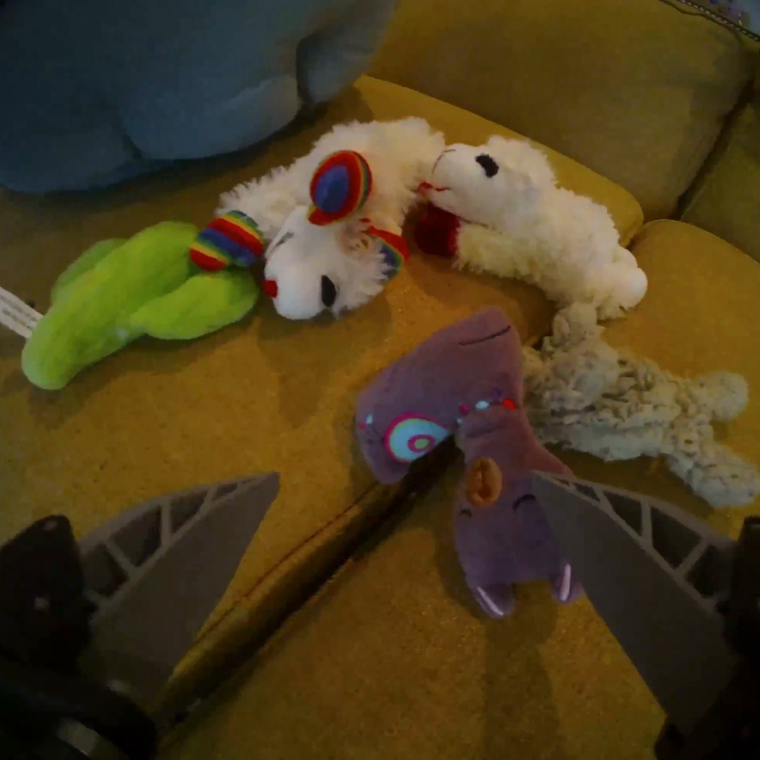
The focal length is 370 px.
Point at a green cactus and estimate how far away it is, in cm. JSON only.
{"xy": [134, 301], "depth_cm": 15.0}
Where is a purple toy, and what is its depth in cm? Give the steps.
Pixel: (453, 403)
Edges: (420, 343), (514, 586)
Apparent size = √((514 - 420)² + (586 - 343)²) = 261 px
Real size ≈ 9.4 cm
Depth = focal length · real size / apparent size = 370 · 9.4 / 261 = 13.3 cm
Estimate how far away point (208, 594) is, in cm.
7.4
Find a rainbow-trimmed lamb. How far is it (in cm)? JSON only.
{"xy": [315, 265], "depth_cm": 16.3}
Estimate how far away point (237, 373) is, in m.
0.172
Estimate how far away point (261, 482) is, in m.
0.098
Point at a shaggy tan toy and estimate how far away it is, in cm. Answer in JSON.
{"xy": [622, 408], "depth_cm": 14.0}
